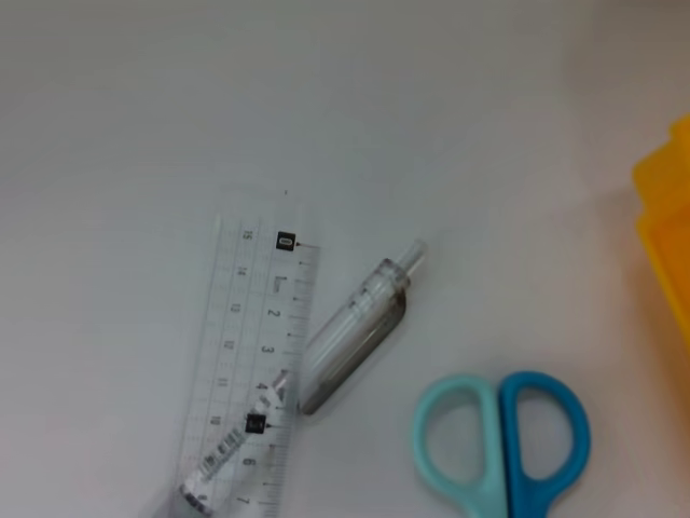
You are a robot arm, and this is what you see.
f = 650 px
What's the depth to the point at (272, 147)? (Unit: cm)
20.1 cm
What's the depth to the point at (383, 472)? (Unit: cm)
18.6 cm
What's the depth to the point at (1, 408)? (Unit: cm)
18.2 cm
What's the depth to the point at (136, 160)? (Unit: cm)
19.7 cm
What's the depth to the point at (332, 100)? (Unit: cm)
20.6 cm
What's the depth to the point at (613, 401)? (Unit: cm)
19.5 cm
